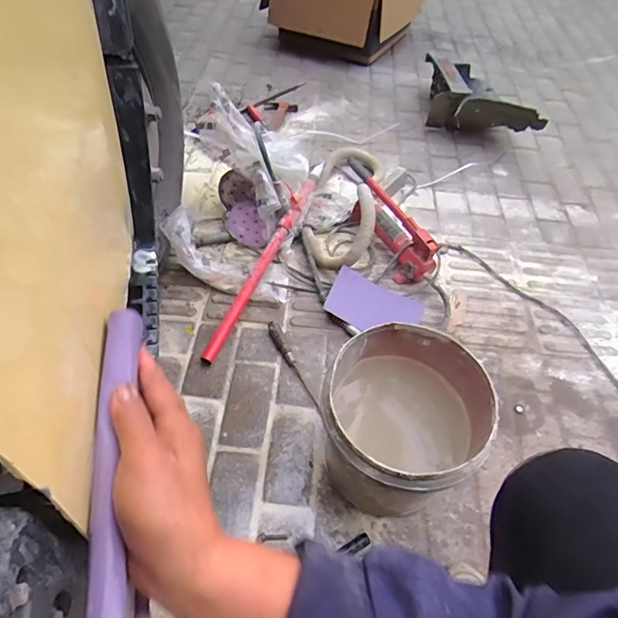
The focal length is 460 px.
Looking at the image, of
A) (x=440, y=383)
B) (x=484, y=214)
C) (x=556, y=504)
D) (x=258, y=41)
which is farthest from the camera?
(x=258, y=41)

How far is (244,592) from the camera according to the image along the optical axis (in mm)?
295

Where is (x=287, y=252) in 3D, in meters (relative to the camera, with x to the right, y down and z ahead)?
(-0.058, -0.150, 1.228)

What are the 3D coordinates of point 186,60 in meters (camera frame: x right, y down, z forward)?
(-0.527, -1.068, 1.978)

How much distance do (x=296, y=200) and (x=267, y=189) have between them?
9.6 cm

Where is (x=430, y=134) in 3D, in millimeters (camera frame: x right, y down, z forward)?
(443, -640, 1686)

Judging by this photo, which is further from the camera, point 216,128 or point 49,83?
point 216,128

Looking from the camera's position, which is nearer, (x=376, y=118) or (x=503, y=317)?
(x=503, y=317)

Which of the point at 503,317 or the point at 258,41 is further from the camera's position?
the point at 258,41

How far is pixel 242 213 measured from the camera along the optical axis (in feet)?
4.15

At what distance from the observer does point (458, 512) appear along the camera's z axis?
833 mm

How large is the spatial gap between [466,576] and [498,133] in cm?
143.3

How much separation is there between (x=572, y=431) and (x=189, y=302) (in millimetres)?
892

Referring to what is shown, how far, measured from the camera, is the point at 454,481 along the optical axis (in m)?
0.65

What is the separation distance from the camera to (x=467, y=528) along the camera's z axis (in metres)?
0.82

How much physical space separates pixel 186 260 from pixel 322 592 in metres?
0.90

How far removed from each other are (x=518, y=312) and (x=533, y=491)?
83.1 centimetres

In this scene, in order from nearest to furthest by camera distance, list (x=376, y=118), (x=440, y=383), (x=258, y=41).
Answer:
(x=440, y=383) < (x=376, y=118) < (x=258, y=41)

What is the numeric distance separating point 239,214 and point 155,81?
1.241 feet

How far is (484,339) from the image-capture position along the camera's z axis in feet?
3.56

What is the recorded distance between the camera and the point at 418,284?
1.17 m

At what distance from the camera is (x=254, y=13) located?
2.40 m

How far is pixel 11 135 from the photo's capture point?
0.45 metres
